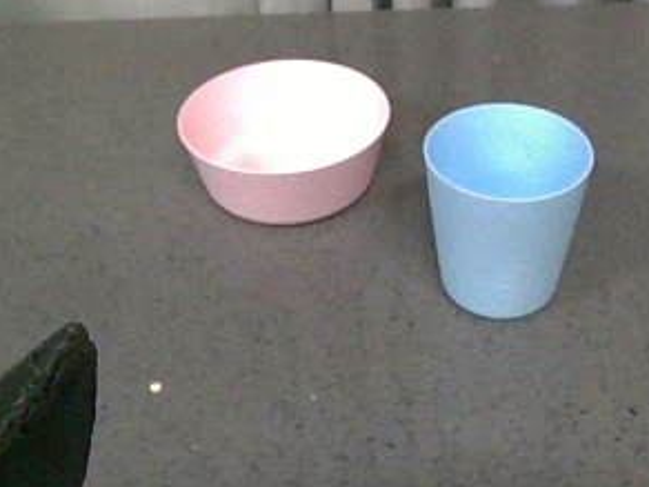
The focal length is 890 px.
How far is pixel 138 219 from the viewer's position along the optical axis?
511mm

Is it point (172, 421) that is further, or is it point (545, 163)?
point (545, 163)

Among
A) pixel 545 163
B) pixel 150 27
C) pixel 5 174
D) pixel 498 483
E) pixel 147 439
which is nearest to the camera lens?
pixel 498 483

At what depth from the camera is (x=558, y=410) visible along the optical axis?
387mm

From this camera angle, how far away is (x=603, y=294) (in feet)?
1.45

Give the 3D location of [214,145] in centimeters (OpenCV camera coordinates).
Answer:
(-6.5, -6.0, 53.6)

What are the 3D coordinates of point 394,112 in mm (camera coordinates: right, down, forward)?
(48, -89, 590)

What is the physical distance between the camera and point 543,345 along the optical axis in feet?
1.37

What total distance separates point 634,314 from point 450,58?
281 millimetres

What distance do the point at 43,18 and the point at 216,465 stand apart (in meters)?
0.50

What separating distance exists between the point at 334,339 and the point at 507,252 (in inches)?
3.65

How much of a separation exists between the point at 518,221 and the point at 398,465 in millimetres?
114

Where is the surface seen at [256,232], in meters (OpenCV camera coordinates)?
(-0.037, -0.007, 0.496)

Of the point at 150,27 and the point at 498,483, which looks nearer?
the point at 498,483

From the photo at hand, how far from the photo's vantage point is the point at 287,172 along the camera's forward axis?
18.25 inches

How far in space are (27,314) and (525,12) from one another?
460mm

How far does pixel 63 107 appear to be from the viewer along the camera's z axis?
2.012 feet

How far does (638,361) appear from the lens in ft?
1.33

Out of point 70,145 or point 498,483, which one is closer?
point 498,483

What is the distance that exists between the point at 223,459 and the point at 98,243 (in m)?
0.17

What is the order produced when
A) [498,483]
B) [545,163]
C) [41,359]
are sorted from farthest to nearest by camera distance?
[545,163] → [498,483] → [41,359]

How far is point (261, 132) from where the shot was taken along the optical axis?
1.830 feet

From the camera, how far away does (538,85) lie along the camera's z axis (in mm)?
609
